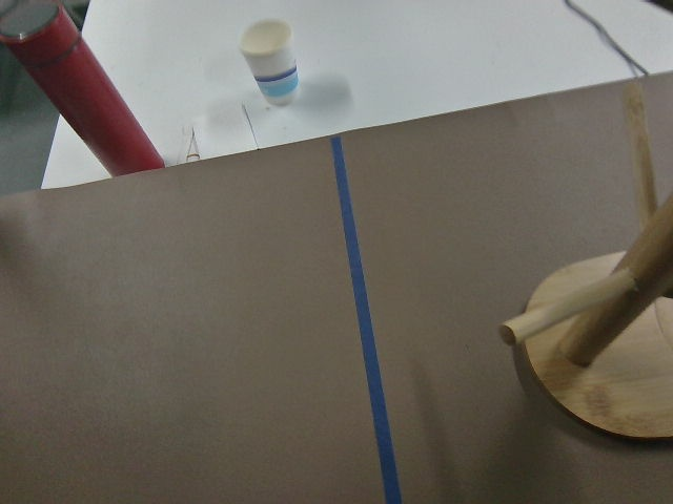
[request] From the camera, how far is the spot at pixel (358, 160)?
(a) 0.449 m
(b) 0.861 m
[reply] a
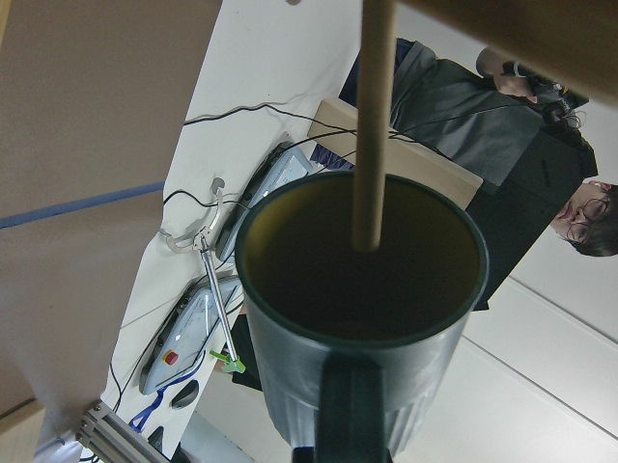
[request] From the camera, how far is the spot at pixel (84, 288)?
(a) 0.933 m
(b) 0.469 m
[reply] b
